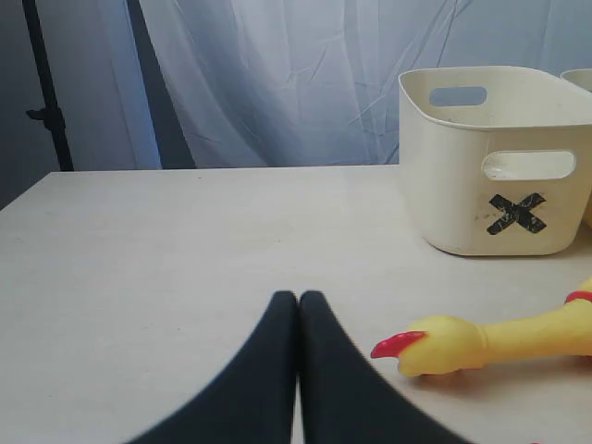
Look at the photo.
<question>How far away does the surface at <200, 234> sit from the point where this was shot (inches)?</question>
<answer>21.0 in from the camera.</answer>
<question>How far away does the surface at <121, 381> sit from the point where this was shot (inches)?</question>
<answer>13.8 in from the camera.</answer>
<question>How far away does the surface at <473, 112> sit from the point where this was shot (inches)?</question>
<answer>24.6 in from the camera.</answer>
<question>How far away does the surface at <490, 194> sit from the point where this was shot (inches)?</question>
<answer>16.8 in from the camera.</answer>
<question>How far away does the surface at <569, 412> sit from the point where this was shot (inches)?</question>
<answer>12.2 in from the camera.</answer>
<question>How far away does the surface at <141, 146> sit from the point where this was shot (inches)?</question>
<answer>40.7 in from the camera.</answer>
